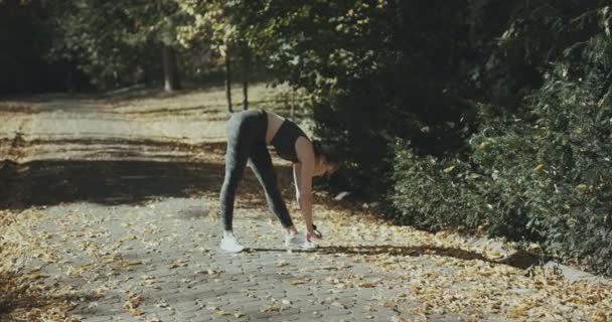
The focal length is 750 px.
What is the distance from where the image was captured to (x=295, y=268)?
7.20 meters

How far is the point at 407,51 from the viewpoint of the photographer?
11.8 meters

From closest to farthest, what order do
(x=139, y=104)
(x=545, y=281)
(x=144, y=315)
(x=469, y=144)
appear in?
(x=144, y=315), (x=545, y=281), (x=469, y=144), (x=139, y=104)

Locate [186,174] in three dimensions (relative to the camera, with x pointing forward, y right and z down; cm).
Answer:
(1512, -239, 27)

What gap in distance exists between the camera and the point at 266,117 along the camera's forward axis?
7.55 meters

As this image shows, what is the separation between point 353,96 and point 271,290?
6028 millimetres

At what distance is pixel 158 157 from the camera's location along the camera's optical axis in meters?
18.1

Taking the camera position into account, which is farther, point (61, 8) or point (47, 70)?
point (47, 70)

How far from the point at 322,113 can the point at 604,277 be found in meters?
6.64

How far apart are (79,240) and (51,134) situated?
16.0m

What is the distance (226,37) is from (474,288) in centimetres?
980

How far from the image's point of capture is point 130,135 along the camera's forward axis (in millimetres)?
23766

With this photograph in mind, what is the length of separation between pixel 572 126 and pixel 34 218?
710 cm

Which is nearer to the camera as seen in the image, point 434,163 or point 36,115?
point 434,163

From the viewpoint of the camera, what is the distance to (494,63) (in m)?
10.3

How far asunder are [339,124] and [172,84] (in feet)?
106

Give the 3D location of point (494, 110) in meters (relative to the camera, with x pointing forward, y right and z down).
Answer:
(9.56, 2.39, -0.64)

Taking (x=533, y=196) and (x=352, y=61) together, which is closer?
(x=533, y=196)

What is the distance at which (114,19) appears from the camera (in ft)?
126

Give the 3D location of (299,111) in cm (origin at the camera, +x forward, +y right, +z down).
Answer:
(2427, -21, -160)

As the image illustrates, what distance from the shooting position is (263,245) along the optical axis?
8.39 metres

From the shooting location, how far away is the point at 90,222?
996 cm

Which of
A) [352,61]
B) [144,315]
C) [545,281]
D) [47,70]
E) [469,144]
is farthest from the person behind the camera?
[47,70]
